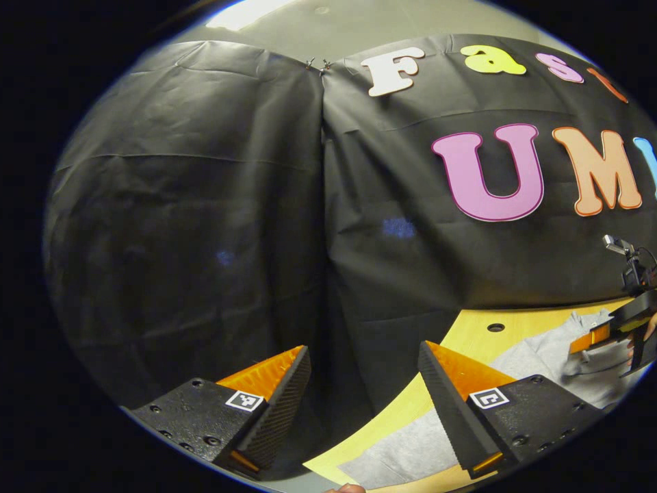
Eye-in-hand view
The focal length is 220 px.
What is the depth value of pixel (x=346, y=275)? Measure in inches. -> 29.5
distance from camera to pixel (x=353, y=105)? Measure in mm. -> 685
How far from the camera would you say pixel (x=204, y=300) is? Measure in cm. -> 39.0
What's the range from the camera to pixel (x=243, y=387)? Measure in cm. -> 8.2
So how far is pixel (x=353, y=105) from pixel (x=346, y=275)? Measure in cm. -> 74.2
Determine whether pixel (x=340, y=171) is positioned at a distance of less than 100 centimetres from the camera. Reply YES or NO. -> YES.
